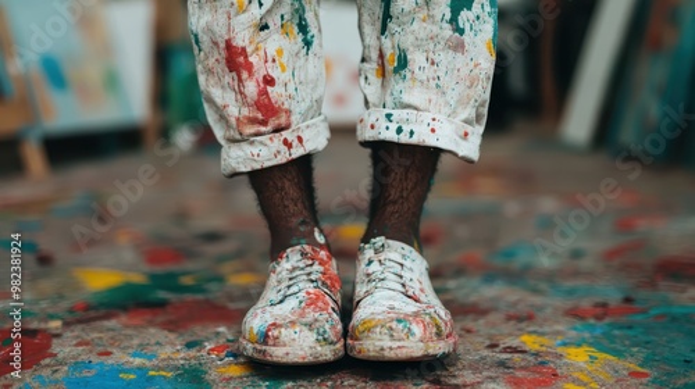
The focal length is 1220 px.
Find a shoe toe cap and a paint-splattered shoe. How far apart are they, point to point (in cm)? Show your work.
Shoe toe cap: pixel (402, 327), depth: about 143.6 cm
Paint-splattered shoe: pixel (396, 307), depth: about 148.2 cm
Offset across the image: about 1.9 cm
Depth offset = 148.2 - 143.6 = 4.6 cm
Total distance = sqrt(offset across the image^2 + depth offset^2) = sqrt(1.9^2 + 4.6^2) = 5.0 cm
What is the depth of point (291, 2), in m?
1.57
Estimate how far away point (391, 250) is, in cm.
157.8
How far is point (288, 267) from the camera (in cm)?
158.0
